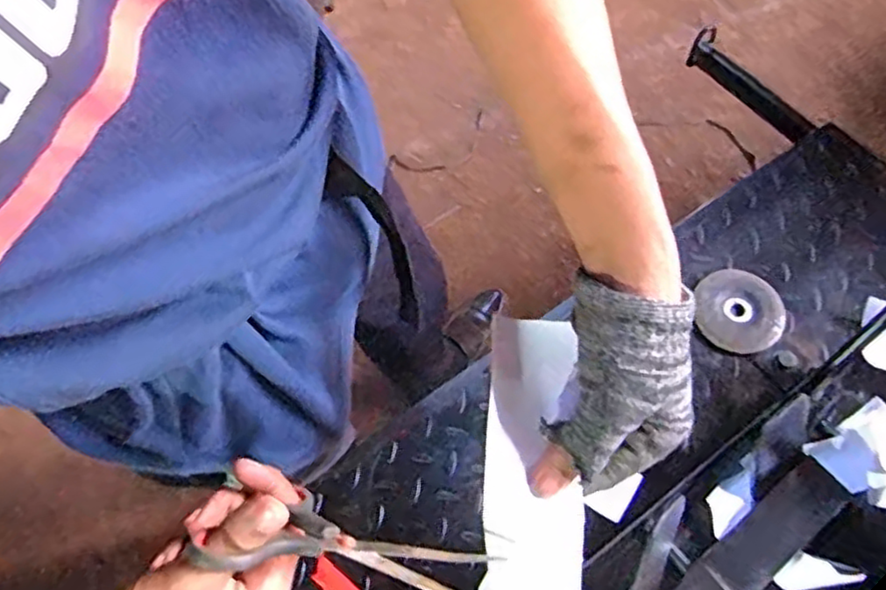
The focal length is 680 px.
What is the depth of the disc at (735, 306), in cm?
71.8
